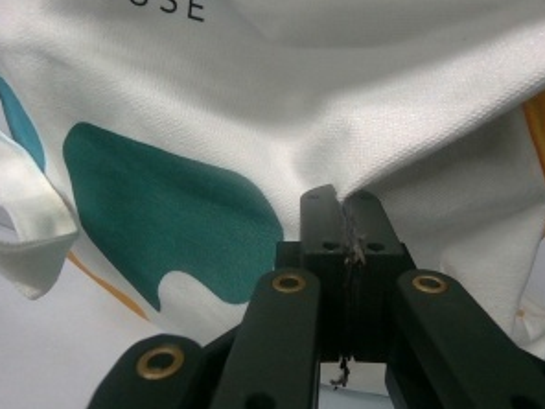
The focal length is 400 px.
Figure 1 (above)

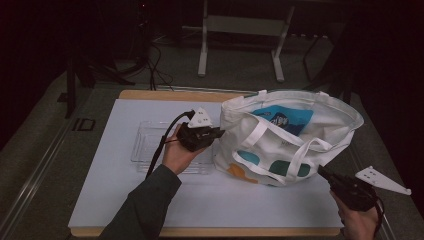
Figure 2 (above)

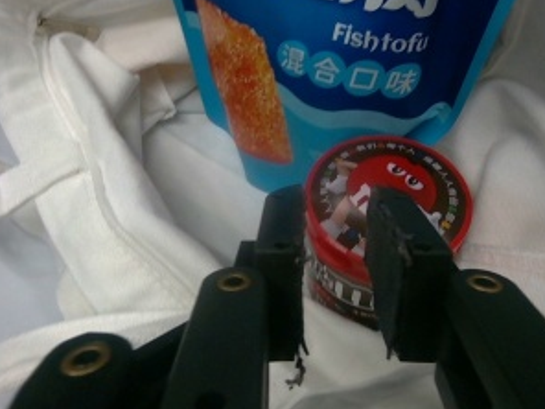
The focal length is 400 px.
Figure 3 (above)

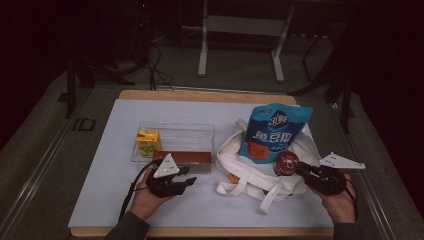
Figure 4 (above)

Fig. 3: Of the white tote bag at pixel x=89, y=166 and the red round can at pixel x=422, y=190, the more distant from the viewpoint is the white tote bag.
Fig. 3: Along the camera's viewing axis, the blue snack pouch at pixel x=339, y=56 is 15.1 centimetres out.
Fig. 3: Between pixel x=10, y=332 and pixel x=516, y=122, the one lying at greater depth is pixel x=10, y=332.
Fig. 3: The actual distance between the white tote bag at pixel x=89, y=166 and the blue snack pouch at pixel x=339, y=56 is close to 12.4 centimetres.
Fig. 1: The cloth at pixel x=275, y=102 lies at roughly 13.5 centimetres from the camera.
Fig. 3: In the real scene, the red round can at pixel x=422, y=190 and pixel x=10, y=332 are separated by 21.4 centimetres, point to point.
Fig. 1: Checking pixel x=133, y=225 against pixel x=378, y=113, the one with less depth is pixel x=378, y=113.
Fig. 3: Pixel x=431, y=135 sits 17.6 centimetres from the camera.
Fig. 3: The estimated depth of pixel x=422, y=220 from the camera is 8.4 centimetres.
